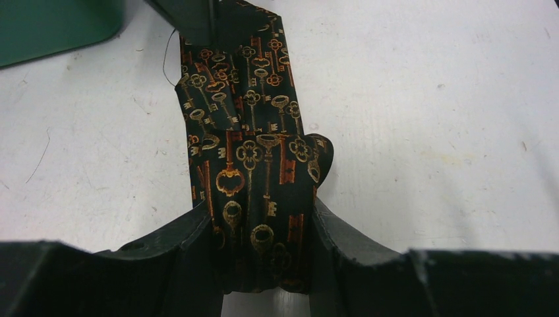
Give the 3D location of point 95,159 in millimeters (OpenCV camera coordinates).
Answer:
(-119, -2, 184)

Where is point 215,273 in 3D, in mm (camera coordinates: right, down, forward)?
(-23, 41, 104)

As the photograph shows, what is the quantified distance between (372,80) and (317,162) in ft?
0.336

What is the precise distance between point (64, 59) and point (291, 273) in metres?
0.249

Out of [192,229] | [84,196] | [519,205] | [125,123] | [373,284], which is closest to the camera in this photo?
[373,284]

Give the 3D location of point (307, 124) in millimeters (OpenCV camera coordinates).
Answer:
(19, -24, 180)

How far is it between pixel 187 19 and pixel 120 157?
0.096 m

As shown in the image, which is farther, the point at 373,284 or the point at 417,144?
the point at 417,144

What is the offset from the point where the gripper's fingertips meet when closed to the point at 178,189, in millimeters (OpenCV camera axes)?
(-54, -1, 20)

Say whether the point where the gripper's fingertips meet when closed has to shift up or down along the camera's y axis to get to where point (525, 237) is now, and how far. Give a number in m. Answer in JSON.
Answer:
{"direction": "down", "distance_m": 0.021}

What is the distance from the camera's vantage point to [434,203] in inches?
5.97

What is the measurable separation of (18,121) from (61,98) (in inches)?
1.30

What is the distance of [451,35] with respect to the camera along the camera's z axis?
0.658 ft

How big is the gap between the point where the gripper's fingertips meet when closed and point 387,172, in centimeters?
7.0

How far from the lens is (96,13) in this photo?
21.7cm

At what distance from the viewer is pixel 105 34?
0.751 feet

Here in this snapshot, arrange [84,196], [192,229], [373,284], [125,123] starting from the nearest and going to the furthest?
[373,284], [192,229], [84,196], [125,123]

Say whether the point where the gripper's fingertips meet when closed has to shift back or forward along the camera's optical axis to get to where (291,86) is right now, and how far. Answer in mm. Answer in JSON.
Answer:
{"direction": "forward", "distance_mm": 39}

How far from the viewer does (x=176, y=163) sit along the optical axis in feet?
0.580

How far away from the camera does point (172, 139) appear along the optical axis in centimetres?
18.5

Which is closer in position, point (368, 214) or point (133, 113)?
point (368, 214)

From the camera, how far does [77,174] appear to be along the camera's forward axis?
0.180 meters

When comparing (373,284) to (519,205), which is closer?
(373,284)

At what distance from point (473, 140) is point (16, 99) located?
319 millimetres

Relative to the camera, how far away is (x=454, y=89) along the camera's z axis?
181 millimetres

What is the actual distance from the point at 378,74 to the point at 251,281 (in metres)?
0.154

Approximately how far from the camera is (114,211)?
16.7cm
